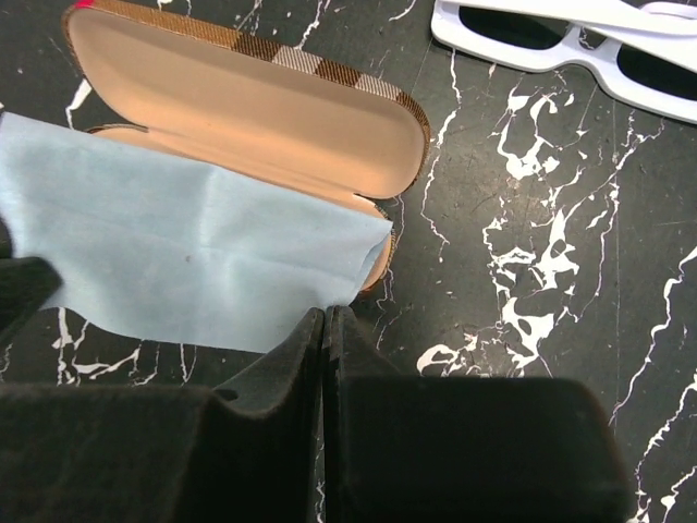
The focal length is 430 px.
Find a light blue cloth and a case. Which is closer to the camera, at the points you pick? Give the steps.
Light blue cloth: pixel (175, 250), depth: about 15.6 cm
Case: pixel (269, 111), depth: about 20.4 cm
Compare the depths: 15.6 < 20.4
Closer to the camera: light blue cloth
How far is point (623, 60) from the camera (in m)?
0.193
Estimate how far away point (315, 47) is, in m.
0.208
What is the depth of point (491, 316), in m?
0.222
